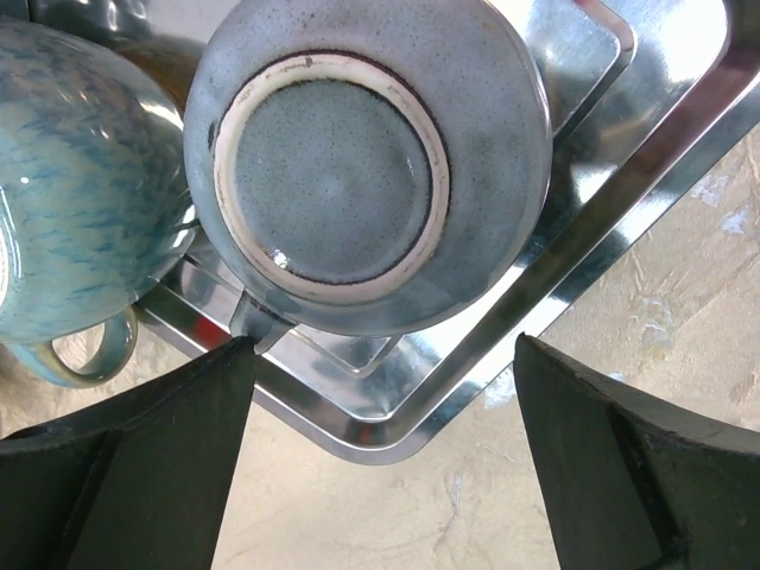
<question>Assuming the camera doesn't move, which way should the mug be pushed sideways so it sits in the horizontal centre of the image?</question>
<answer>Right.</answer>
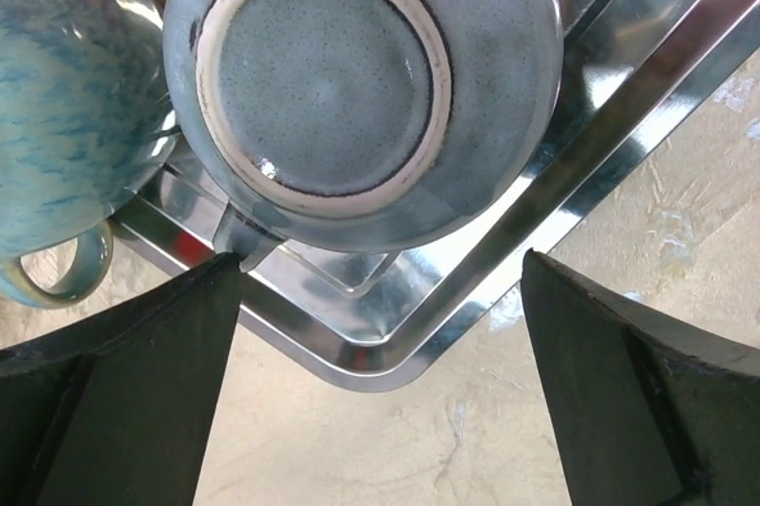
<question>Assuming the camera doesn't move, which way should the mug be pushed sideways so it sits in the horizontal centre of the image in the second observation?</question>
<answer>Right.</answer>
